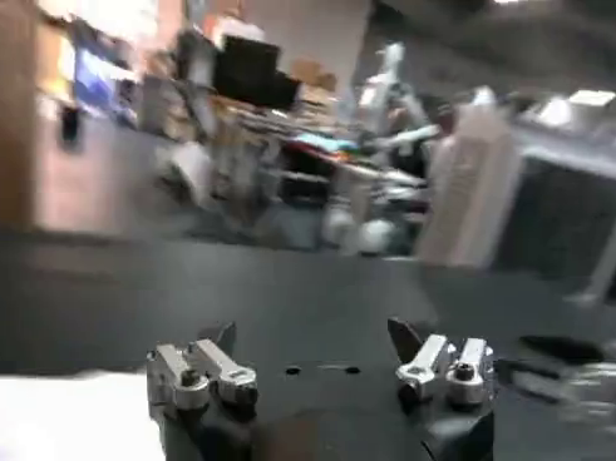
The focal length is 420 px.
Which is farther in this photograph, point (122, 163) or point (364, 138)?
point (122, 163)

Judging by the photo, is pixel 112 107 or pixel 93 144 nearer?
pixel 93 144

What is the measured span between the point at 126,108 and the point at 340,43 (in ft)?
11.91

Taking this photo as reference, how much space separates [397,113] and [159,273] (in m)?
2.94

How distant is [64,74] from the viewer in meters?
5.60

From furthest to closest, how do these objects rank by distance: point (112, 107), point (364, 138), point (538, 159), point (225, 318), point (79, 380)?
point (112, 107) > point (364, 138) > point (538, 159) > point (225, 318) > point (79, 380)

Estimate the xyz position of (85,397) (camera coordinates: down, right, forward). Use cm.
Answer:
(12.6, -16.7, 30.4)

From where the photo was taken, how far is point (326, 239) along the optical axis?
321.2 centimetres

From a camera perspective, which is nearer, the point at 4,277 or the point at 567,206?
the point at 4,277

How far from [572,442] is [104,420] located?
16.26 inches

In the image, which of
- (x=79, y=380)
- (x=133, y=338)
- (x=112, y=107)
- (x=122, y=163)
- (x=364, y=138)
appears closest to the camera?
(x=79, y=380)

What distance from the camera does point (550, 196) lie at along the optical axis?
1432 mm

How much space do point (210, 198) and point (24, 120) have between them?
2.64 metres

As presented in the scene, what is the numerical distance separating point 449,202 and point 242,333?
4.697 ft

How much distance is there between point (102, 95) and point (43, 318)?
21.346 feet

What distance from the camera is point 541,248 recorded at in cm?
148.5

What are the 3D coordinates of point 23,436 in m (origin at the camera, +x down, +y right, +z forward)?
(0.135, -0.187, 0.263)

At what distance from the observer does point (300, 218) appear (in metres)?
3.95

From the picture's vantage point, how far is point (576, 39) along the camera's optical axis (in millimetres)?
5803

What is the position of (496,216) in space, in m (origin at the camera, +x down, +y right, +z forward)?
(-0.050, 0.653, 1.456)

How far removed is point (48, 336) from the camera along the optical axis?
0.36 m

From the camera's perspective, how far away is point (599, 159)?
4.658ft

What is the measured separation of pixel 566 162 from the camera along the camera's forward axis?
1400mm
